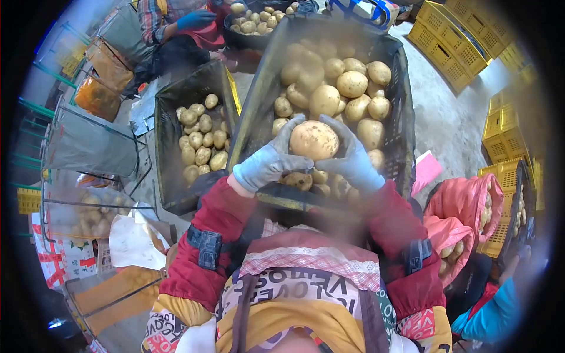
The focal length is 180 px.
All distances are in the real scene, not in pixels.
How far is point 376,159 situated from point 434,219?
457 millimetres

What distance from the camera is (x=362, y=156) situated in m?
0.303

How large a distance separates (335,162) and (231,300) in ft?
0.916

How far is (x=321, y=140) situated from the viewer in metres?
0.289

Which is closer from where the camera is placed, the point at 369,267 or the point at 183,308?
the point at 183,308

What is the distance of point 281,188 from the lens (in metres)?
0.372

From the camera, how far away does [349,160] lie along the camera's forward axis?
0.302m

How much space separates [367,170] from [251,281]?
26.9cm

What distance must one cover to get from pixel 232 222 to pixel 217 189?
2.63 inches

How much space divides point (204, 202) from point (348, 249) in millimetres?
279

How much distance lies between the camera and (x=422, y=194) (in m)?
0.706

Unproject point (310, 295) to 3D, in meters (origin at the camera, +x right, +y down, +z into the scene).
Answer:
(0.038, 0.162, 0.217)

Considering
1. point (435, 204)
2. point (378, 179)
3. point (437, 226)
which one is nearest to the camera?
point (378, 179)

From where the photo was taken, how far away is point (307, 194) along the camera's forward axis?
37.4 centimetres

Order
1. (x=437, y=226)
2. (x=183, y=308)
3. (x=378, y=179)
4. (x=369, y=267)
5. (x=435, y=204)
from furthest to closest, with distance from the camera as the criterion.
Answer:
(x=435, y=204)
(x=437, y=226)
(x=378, y=179)
(x=369, y=267)
(x=183, y=308)

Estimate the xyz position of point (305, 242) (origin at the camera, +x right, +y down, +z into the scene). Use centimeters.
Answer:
(4.1, 11.2, 31.7)

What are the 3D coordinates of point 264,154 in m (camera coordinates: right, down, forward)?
(-0.032, -0.046, 0.299)

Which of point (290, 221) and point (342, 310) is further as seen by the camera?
point (290, 221)

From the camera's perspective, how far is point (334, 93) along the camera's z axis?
1.425 ft

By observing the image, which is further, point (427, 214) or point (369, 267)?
point (427, 214)

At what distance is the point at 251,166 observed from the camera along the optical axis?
0.298 m

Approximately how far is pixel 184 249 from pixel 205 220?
0.242 feet

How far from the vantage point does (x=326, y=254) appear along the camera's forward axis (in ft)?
0.870
